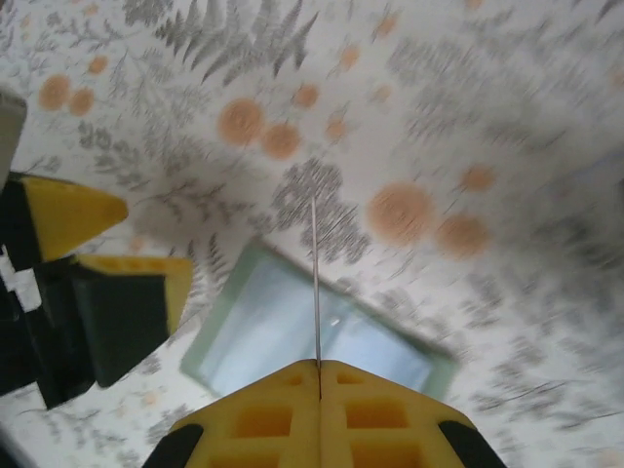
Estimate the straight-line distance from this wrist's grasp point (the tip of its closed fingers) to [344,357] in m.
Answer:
0.16

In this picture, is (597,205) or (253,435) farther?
(597,205)

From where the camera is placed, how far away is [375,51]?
28.0cm

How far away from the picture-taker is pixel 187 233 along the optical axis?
0.30 m

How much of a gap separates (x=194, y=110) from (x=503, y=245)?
25.8 centimetres

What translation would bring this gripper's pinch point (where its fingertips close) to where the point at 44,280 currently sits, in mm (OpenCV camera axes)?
(-109, -17, 56)

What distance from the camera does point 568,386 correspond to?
210 millimetres

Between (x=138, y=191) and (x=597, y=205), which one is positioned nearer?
(x=597, y=205)

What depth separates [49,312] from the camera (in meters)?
0.15

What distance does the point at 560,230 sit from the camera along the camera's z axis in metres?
0.23

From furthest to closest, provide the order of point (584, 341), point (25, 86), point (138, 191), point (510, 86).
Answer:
point (25, 86), point (138, 191), point (510, 86), point (584, 341)

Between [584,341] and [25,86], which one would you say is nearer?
[584,341]

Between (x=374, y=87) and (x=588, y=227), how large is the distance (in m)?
0.17

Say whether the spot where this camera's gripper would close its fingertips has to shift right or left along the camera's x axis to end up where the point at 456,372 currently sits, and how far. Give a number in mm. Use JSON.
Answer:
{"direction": "right", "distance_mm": 84}

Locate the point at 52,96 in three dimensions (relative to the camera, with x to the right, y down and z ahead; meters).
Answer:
(-0.261, -0.137, 0.373)

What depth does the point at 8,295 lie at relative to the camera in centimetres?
16.4

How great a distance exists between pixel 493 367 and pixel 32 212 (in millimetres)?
294

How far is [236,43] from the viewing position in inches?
12.54

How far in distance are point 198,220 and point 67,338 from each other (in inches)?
5.95

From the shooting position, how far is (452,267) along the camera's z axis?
239mm

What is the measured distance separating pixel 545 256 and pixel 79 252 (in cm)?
36.1

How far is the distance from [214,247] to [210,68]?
0.506 ft

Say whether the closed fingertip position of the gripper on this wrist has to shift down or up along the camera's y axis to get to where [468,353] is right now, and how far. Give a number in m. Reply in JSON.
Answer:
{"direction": "down", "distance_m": 0.037}

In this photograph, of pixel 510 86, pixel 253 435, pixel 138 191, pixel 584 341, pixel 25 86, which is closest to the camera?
pixel 253 435

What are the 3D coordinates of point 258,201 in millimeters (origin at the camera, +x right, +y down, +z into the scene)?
(-42, -24, 287)

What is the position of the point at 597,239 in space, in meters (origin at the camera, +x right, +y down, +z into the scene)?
(0.164, 0.003, 0.219)

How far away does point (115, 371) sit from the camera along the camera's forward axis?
172 millimetres
